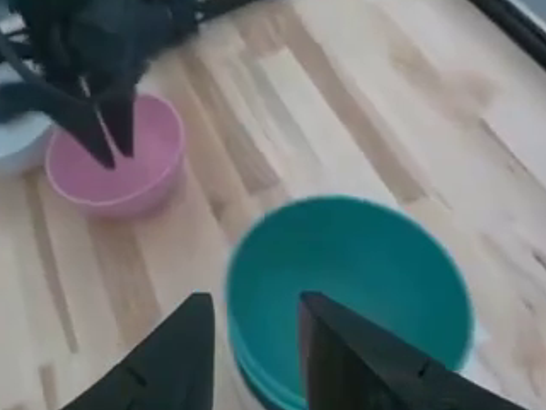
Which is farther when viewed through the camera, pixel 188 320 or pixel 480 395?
pixel 188 320

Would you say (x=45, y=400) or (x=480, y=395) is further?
(x=45, y=400)

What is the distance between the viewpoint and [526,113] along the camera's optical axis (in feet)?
2.068

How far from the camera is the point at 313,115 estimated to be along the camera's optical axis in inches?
25.85

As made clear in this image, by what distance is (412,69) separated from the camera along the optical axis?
68.0 cm

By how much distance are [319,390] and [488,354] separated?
17.90 inches

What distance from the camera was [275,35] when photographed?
734 mm

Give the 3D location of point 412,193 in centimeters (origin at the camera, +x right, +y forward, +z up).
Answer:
(13.9, 59.0, 1.1)

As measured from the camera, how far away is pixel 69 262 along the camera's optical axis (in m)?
0.579

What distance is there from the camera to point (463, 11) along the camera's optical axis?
721mm

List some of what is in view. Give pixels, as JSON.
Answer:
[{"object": "pink bowl", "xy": [125, 166]}]

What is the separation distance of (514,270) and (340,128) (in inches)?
9.09

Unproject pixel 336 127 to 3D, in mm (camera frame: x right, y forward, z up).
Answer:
(70, 644, 88)

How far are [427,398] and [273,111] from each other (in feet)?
2.015

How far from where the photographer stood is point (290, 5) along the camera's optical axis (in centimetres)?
76.2

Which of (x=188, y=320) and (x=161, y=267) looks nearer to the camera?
(x=188, y=320)

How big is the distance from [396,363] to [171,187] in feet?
1.789

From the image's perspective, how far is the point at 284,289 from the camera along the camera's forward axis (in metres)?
0.395
